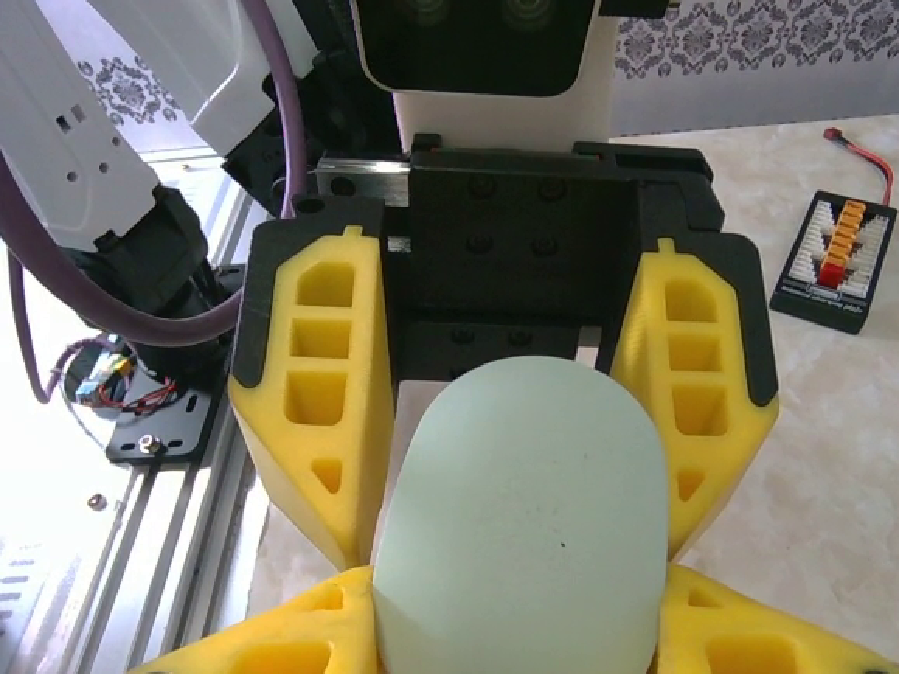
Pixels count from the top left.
**Question:** State the gripper-frame displacement from the fingertips to the case. A rough figure will do. Write numbers in words.
**Answer:** right by three millimetres / up by seventeen millimetres / back by four millimetres

